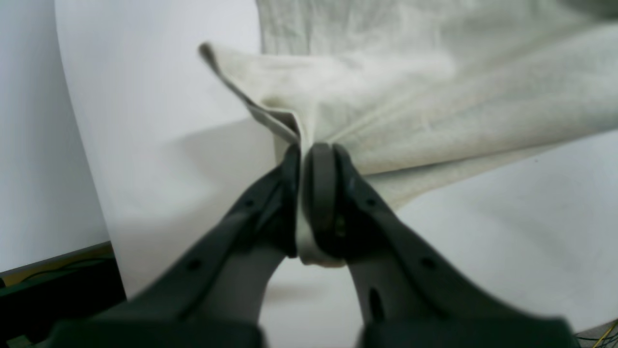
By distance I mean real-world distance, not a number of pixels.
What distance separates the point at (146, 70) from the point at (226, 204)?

17.8 cm

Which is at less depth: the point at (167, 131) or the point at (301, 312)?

the point at (301, 312)

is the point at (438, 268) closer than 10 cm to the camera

yes

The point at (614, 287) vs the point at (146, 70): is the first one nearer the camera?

yes

